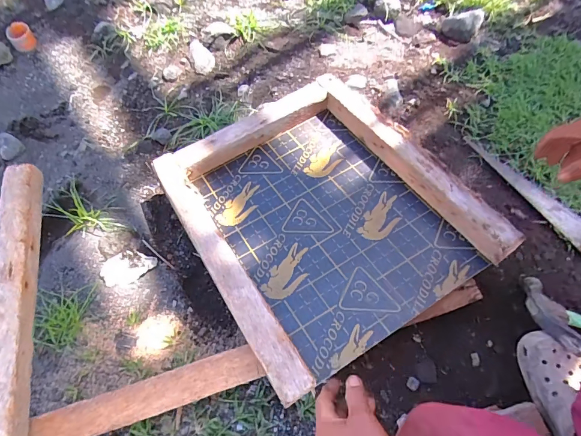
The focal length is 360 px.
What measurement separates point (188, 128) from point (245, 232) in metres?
0.349

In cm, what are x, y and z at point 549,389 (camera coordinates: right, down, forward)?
(37.0, 24.6, 54.5)

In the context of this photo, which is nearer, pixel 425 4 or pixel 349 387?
pixel 349 387

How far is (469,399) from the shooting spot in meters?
0.583

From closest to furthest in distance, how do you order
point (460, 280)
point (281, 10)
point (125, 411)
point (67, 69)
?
point (125, 411) → point (460, 280) → point (67, 69) → point (281, 10)

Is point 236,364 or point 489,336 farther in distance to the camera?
point 489,336

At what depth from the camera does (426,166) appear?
0.650m

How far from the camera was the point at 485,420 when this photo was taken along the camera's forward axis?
41.4 centimetres

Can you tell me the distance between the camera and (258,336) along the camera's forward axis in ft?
1.660

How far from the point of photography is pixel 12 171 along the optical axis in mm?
530

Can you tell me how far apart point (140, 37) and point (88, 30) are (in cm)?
14.8

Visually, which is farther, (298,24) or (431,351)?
(298,24)

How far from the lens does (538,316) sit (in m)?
0.588

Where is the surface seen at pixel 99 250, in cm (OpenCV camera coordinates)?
(-36.3, 6.2, 66.4)

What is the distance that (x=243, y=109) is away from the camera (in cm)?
86.4

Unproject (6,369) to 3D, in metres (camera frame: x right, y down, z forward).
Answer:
(-0.357, 0.191, 0.433)

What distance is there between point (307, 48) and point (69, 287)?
0.798 m

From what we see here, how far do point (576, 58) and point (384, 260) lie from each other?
75.7 centimetres

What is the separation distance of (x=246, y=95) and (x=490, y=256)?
627 millimetres

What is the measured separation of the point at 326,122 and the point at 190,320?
493 millimetres

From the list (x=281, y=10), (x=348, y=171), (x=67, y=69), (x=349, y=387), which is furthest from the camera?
(x=281, y=10)

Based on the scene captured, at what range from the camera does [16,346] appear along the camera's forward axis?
1.459 ft

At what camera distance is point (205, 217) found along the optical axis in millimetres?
643
